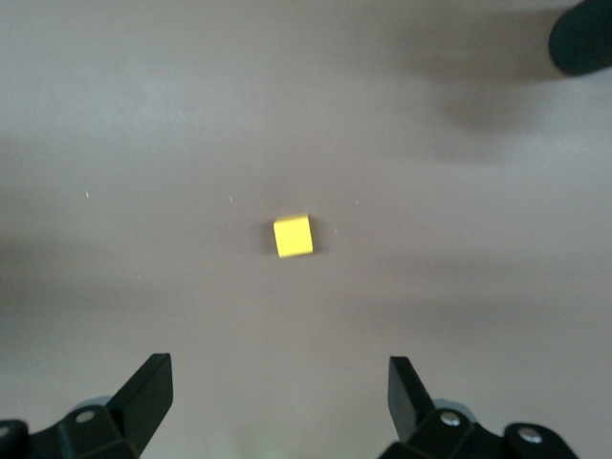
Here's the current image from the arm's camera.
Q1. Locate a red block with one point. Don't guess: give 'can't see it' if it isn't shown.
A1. can't see it

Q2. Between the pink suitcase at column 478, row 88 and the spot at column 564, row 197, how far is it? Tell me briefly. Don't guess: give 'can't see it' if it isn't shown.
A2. can't see it

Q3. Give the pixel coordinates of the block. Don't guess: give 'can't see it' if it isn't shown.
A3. column 292, row 236

